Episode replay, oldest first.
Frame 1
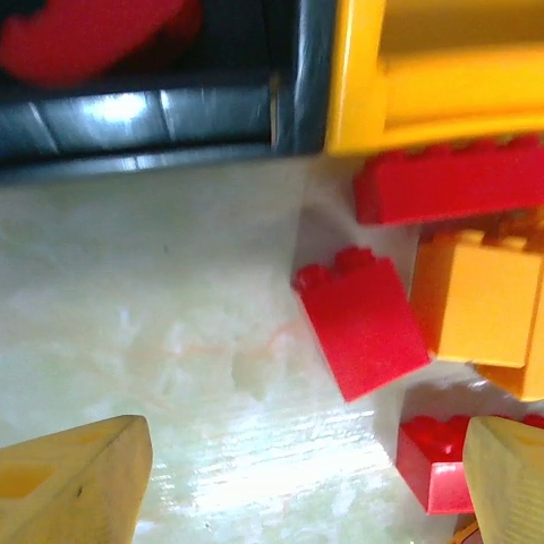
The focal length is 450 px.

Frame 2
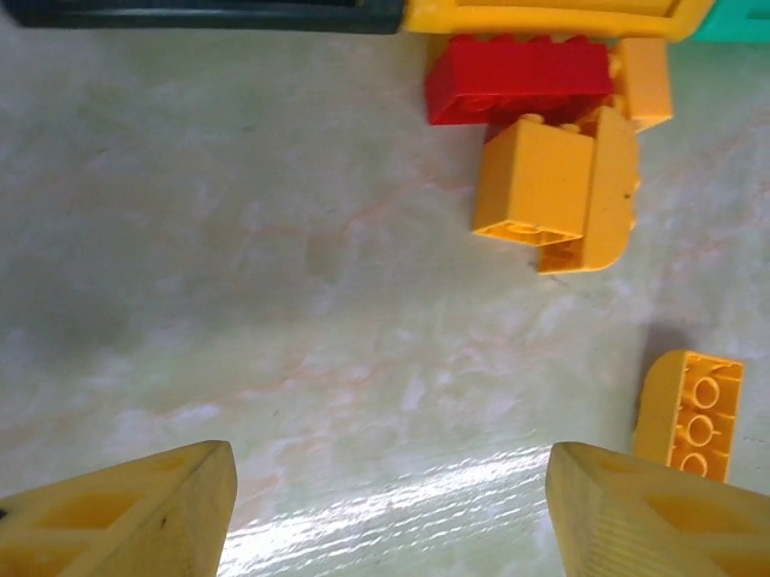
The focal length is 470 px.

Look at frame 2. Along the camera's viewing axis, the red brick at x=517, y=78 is 17.0 centimetres out.
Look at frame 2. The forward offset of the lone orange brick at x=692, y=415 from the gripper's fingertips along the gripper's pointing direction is 8.2 centimetres.
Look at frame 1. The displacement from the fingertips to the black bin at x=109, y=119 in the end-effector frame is 5.4 centimetres to the left, 5.0 centimetres up and 5.4 centimetres forward.
